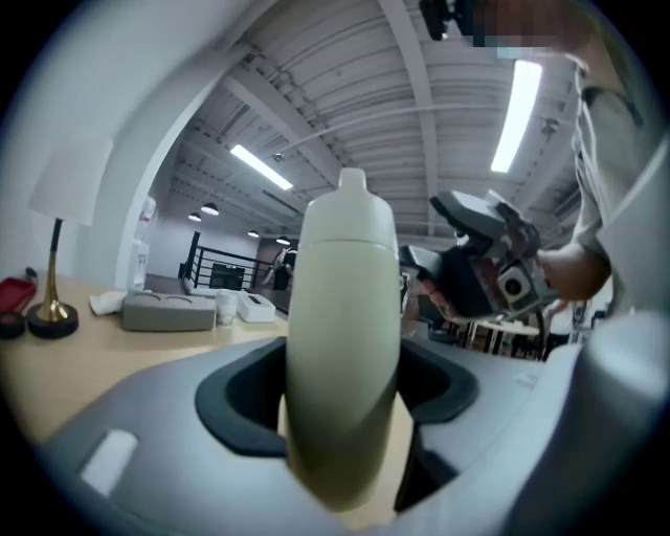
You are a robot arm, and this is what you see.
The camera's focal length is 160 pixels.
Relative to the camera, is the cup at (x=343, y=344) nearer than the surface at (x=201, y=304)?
Yes.
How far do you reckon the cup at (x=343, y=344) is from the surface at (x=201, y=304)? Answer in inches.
Close to 19.9 inches.
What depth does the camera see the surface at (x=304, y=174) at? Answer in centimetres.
Roughly 301.2 centimetres from the viewpoint.
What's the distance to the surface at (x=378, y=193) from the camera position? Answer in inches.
It's about 125.6 inches away.
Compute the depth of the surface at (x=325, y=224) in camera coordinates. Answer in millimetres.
Depth: 74 millimetres.
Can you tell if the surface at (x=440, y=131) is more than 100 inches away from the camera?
No.
